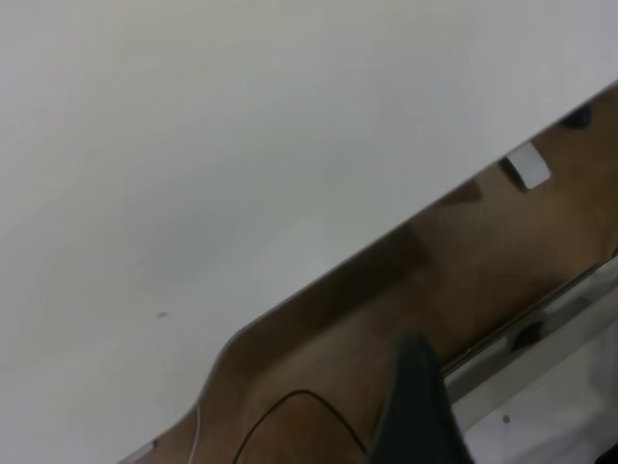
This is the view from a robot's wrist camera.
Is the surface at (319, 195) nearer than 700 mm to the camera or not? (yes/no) yes
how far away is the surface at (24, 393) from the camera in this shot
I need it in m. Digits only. 0.319
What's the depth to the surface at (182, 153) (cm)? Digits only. 35.7
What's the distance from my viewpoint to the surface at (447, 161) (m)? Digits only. 0.355
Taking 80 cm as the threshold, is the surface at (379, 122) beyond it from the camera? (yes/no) no
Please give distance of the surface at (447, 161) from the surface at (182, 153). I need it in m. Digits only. 0.160
